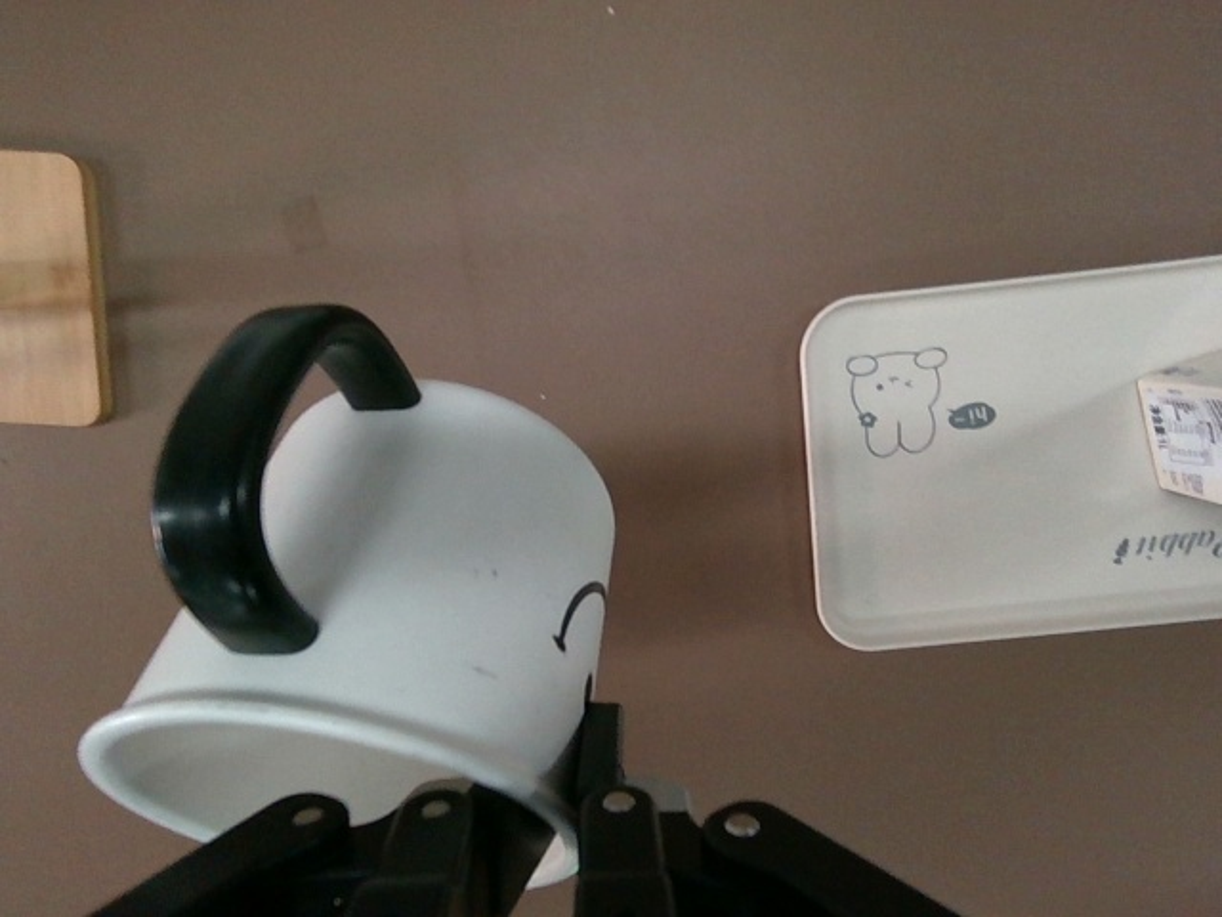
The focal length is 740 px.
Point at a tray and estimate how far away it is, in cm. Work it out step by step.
Location: (990, 505)
Edges: (1005, 282), (1037, 632)
Size in pixels = √((1037 - 1005)² + (632 - 282)²) = 351 px
Physical size ≈ 21.9 cm
Distance = focal length × physical size / size in pixels = 740 × 21.9 / 351 = 46.2 cm
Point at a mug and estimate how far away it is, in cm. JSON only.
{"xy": [388, 581], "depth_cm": 13.1}
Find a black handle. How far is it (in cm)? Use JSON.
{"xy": [218, 444], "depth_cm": 9.8}
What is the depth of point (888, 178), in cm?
42.3
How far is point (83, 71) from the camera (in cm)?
42.6
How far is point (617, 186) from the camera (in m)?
0.428
